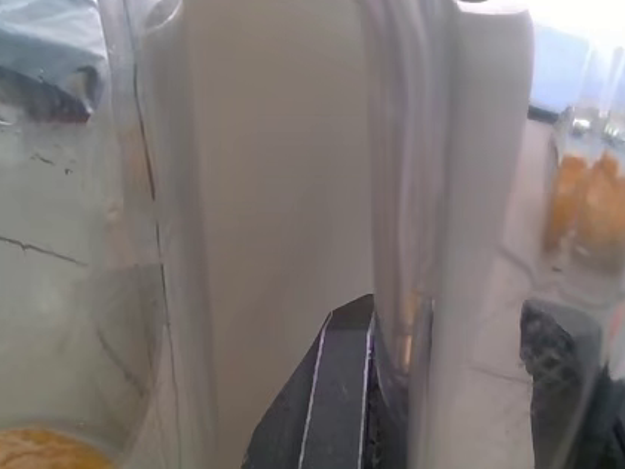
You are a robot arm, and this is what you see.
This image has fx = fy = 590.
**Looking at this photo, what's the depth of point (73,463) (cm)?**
The depth of point (73,463) is 12.2 centimetres.

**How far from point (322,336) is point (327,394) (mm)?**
The Euclidean distance from point (327,394) to point (322,336) measures 9 millimetres.

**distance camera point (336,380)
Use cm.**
Measured from the camera, point (336,380) is 6.9 centimetres away.

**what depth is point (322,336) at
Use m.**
The estimated depth of point (322,336) from the camera is 0.075 metres.

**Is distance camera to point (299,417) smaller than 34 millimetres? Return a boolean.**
False

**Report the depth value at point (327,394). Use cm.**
Measured from the camera, point (327,394) is 6.7 centimetres away.

